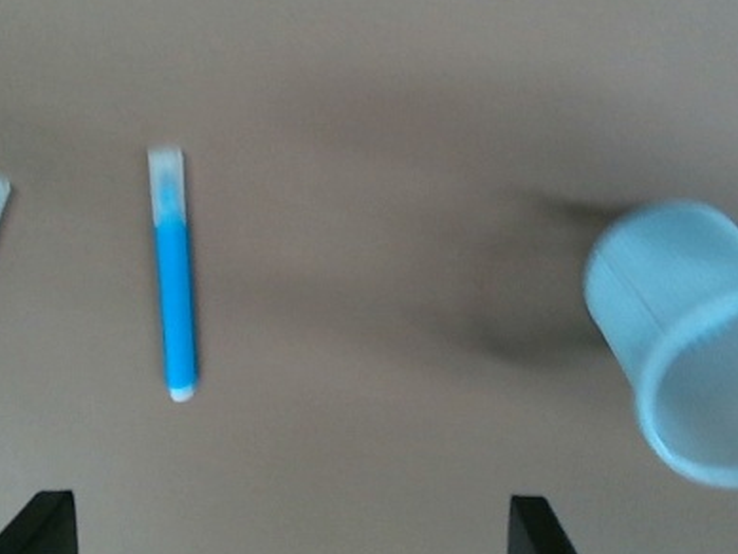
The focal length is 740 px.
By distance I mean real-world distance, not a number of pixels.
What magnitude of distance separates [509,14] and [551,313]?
150mm

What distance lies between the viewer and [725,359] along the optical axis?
1.179ft

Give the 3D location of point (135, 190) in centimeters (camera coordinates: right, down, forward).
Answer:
(-11.2, -4.2, 34.8)

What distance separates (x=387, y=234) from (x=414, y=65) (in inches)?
3.22

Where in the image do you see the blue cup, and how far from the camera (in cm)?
[735,348], 35.9 cm

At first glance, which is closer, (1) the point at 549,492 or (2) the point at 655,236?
(2) the point at 655,236

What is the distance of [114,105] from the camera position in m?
0.331

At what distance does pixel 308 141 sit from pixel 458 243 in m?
0.088

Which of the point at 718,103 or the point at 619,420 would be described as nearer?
the point at 718,103

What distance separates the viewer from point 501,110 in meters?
0.332

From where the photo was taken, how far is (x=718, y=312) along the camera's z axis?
10.61 inches

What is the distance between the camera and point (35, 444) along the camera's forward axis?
1.357ft

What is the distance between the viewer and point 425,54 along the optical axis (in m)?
0.321

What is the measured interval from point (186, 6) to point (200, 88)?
36 mm

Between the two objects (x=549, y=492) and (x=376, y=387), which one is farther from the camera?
(x=549, y=492)

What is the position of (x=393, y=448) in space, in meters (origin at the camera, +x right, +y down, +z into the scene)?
(0.013, 0.095, 0.414)

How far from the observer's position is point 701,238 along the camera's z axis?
31.7 centimetres

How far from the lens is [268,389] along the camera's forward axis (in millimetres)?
397
